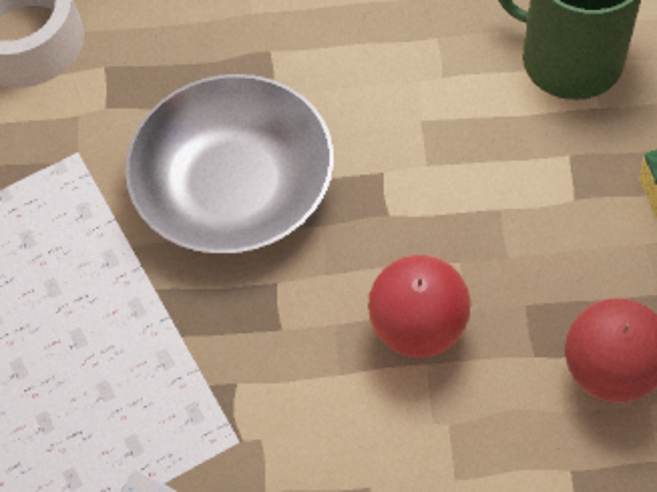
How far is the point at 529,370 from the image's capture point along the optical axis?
3.083 ft

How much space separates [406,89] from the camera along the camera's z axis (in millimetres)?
1065

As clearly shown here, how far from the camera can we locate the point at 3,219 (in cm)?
102.8

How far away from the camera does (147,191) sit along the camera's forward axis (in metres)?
1.01

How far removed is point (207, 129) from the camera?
1049 mm

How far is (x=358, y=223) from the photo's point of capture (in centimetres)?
100.7

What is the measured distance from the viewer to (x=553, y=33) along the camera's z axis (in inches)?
38.82

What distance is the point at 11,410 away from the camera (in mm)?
948

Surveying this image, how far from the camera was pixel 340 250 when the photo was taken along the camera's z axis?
3.270 ft
